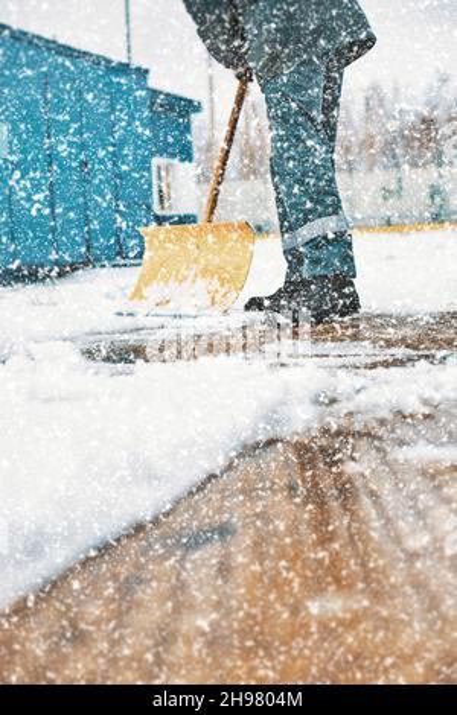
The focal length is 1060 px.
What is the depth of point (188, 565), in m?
1.675
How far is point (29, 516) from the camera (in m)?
1.763
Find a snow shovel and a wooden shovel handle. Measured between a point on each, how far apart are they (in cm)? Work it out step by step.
Snow shovel: pixel (200, 251), depth: about 332.3 cm
Wooden shovel handle: pixel (226, 151), depth: about 342.7 cm
Gap in the image plane: about 34.4 cm
Depth gap = 342.7 - 332.3 = 10.4 cm
Distance = sqrt(gap in the image plane^2 + depth gap^2) = sqrt(34.4^2 + 10.4^2) = 35.9 cm
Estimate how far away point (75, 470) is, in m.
1.862
